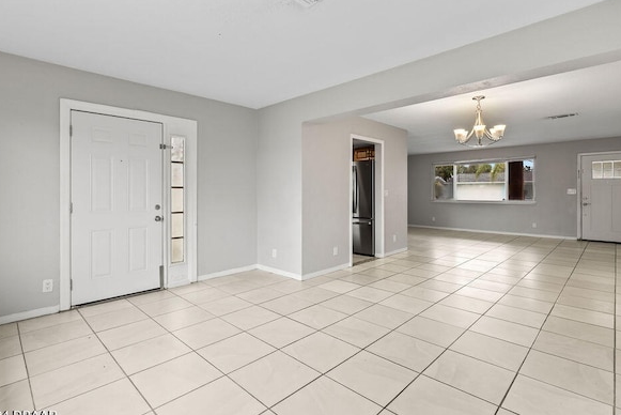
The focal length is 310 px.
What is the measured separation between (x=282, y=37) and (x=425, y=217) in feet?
30.0

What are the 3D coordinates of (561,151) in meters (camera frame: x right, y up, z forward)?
(6.42, 1.43, 7.99)

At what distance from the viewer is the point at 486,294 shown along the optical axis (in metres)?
3.74

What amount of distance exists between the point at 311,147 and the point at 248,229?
63.6 inches

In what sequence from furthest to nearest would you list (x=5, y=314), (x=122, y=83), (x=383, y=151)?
1. (x=383, y=151)
2. (x=122, y=83)
3. (x=5, y=314)

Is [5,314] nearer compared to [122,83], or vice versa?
[5,314]

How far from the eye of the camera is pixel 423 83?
9.87 ft

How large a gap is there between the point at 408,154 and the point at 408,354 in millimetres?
9134

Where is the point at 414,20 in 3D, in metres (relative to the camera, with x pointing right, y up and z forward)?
(0.79, 1.42, 2.38)

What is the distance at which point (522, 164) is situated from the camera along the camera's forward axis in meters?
8.60

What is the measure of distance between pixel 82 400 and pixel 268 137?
376 centimetres

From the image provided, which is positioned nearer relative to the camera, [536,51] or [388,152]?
[536,51]

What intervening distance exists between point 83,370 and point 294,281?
256 centimetres

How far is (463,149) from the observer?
9260 mm

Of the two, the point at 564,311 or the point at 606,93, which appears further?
the point at 606,93

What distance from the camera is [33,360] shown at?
228 centimetres

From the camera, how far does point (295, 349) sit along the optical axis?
8.03 feet

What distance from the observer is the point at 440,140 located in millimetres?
7816

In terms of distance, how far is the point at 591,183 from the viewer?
25.1 ft

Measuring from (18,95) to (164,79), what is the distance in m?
1.33

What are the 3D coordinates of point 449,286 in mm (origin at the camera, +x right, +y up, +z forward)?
(1818, -1027, 4082)

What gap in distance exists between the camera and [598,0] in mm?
2129

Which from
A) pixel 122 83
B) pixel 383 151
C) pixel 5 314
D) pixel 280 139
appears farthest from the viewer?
pixel 383 151
